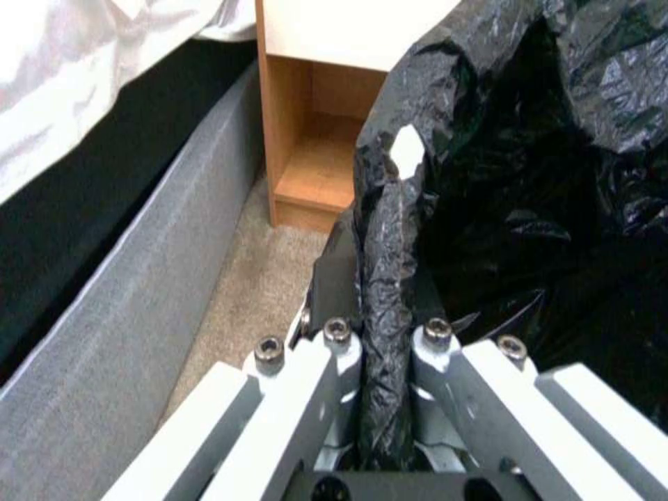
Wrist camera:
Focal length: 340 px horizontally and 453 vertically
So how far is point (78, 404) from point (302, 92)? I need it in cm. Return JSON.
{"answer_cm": 63.3}

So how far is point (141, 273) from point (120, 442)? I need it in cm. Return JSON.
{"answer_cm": 15.1}

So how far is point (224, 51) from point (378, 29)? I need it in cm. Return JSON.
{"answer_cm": 30.1}

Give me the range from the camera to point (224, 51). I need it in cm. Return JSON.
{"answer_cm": 62.6}

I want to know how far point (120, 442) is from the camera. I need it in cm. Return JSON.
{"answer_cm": 39.5}

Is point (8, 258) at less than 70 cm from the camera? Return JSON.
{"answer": true}

